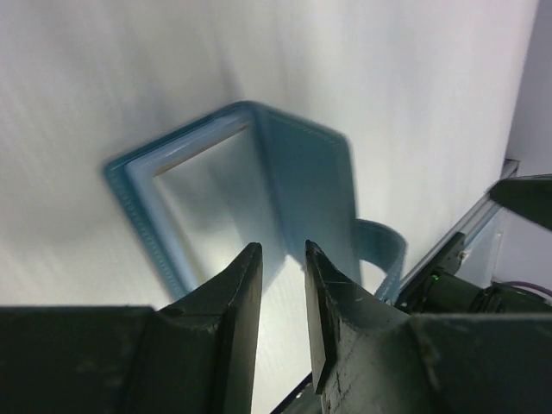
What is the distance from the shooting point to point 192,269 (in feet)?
0.618

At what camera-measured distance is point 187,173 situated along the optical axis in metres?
0.169

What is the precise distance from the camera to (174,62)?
0.148m

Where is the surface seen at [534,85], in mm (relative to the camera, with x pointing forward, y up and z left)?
(504, 184, -384)

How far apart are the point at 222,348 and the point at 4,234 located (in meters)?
0.120

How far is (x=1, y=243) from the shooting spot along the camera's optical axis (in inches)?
4.98

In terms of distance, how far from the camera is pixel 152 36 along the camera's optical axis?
0.139 meters

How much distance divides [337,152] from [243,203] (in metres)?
0.071

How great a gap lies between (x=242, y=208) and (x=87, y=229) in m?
0.080

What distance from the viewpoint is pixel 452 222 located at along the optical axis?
0.458 meters

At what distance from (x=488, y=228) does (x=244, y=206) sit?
536 mm

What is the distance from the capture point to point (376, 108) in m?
0.259

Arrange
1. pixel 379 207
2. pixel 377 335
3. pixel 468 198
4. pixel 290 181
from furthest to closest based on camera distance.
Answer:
1. pixel 468 198
2. pixel 379 207
3. pixel 290 181
4. pixel 377 335

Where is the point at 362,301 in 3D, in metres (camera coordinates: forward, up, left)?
(0.083, -0.023, -0.020)

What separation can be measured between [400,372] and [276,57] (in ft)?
0.588

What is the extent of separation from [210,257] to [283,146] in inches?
2.99

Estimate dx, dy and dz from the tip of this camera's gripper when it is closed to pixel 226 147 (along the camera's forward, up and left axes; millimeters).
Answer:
(27, 50, 29)

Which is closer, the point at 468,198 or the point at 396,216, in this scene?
the point at 396,216

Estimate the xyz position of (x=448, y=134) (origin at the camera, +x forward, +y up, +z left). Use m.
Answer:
(0.361, 0.079, -0.182)

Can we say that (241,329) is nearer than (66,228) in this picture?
Yes

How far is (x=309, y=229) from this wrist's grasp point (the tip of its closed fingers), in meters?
0.044

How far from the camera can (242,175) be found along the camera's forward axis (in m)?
0.188

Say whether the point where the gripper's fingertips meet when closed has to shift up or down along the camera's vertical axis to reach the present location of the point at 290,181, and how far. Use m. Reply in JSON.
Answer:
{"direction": "up", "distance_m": 0.033}

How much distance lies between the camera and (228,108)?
0.569ft

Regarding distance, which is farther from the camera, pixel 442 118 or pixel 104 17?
pixel 442 118

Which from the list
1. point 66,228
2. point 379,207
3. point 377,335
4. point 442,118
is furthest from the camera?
point 442,118

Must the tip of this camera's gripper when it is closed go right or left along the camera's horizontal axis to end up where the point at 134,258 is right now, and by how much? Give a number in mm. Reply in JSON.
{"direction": "left", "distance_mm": 72}
